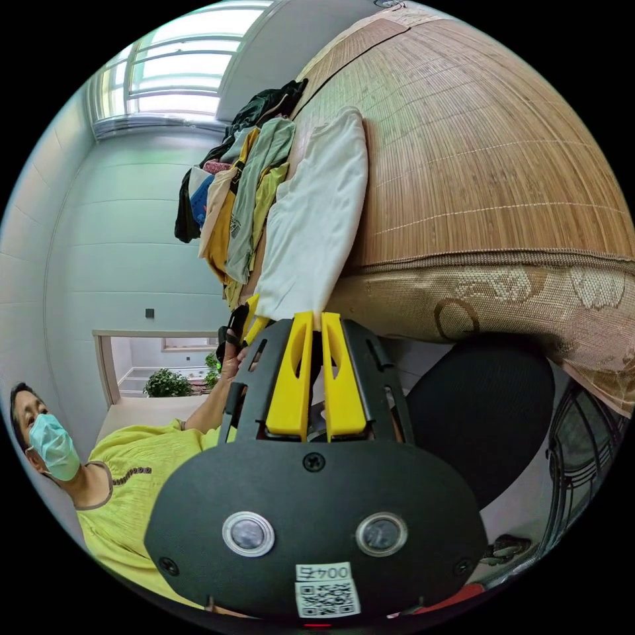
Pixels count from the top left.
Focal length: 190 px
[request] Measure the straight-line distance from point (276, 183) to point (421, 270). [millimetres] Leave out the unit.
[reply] 506
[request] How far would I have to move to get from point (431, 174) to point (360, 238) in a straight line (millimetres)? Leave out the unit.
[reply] 101
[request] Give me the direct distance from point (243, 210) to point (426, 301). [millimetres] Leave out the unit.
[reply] 619
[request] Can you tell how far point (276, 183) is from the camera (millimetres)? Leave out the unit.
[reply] 434
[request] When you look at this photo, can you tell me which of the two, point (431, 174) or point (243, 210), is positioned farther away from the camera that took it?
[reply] point (243, 210)
